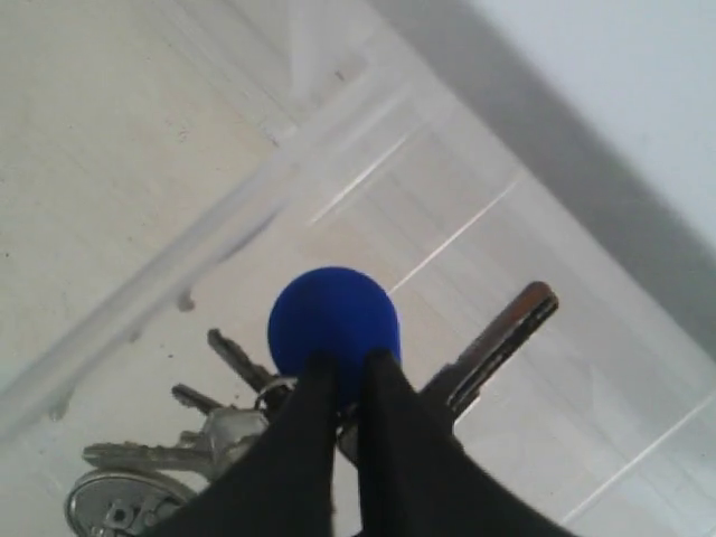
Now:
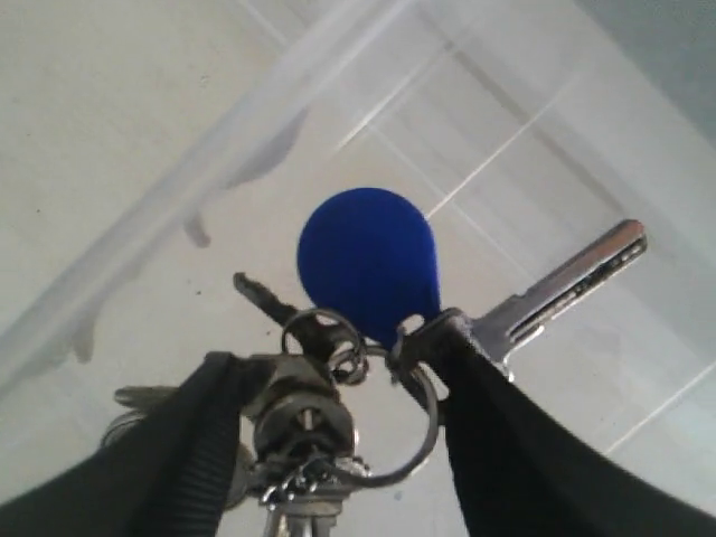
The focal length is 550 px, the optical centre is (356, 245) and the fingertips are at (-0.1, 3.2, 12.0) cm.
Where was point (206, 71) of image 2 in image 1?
[184, 126]
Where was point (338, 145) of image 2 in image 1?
[311, 221]
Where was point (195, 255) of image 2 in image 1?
[178, 319]
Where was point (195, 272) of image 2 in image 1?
[176, 334]
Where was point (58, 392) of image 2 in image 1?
[30, 449]
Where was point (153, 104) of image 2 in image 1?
[131, 157]
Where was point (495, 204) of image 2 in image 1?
[454, 280]
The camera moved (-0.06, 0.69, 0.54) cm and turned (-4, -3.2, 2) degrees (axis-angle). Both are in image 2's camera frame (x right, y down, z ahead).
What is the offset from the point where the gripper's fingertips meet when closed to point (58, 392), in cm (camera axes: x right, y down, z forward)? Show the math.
Match in image 1: (30, 449)
Lens distortion: too large to triangulate
Depth by eye ~ 26.4 cm
Right of the camera ~ -14.1 cm
Down from the camera ~ 6.9 cm
From the fingertips = (right, down, depth) - fingertips = (-14.1, 6.9, 26.4) - (-0.1, 3.2, 12.0) = (-14.0, 3.7, 14.4) cm
Would the fingertips close on that exact spot? no
